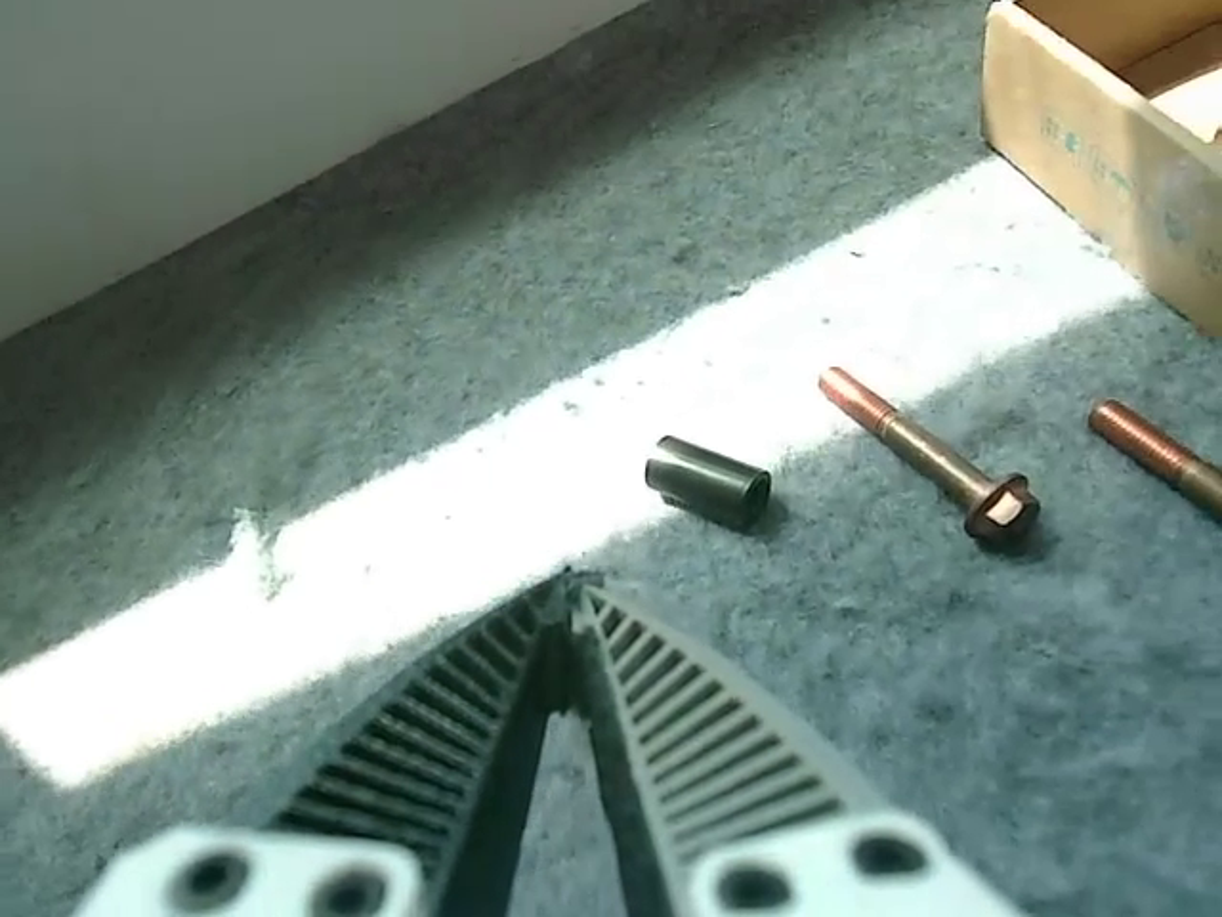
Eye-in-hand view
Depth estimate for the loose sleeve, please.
The distance between the lens and the loose sleeve is 24.9 cm.
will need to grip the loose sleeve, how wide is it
In reality, the loose sleeve is 1.8 cm wide.
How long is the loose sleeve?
Taking its longest dimension, the loose sleeve measures about 3.8 cm.
